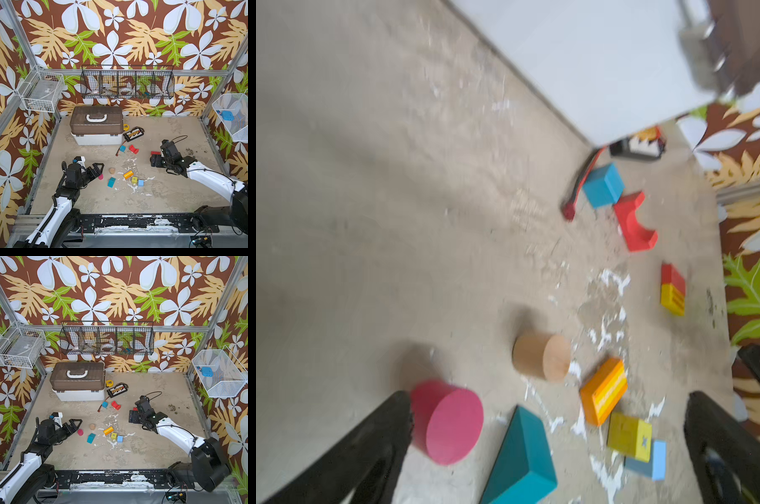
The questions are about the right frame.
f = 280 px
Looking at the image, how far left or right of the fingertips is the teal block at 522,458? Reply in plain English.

About 0.014 m to the left.

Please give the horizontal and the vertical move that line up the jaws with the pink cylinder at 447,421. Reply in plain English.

Shift 0.045 m to the left and 0.035 m down.

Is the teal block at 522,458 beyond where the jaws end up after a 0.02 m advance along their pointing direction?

Yes.

